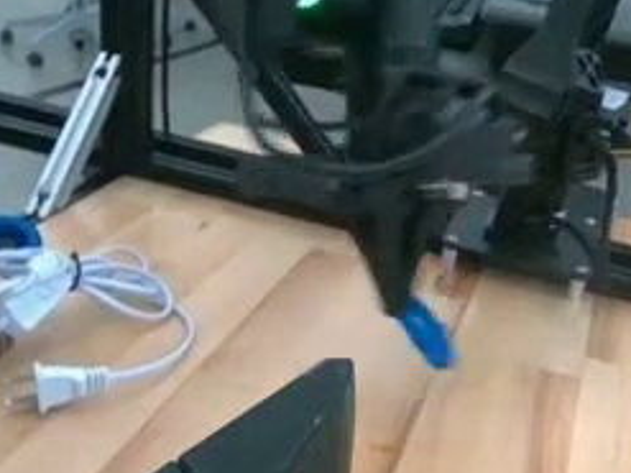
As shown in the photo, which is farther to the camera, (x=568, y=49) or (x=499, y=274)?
(x=499, y=274)

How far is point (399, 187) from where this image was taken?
46.3 centimetres

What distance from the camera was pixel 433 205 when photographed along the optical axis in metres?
0.494

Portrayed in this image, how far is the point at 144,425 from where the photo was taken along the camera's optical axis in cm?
47.2

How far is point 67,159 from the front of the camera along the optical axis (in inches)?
27.76

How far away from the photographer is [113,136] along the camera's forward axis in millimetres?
760

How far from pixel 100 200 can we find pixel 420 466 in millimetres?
388

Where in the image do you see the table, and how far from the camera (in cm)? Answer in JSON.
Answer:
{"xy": [499, 428], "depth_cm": 49.1}

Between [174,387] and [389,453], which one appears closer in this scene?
[389,453]

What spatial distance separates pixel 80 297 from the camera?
580 mm

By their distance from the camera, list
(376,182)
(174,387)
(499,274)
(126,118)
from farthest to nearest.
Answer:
(126,118), (499,274), (174,387), (376,182)

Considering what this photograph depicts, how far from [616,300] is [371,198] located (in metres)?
0.291

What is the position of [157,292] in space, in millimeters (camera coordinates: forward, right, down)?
(582, -104, 38)

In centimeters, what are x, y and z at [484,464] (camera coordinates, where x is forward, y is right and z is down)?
(46.1, 9.7, 13.0)

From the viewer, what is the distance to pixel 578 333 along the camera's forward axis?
23.56 inches

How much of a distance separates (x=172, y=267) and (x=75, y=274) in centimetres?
9.2

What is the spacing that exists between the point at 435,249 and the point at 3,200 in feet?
1.209

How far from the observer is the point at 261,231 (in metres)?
0.703
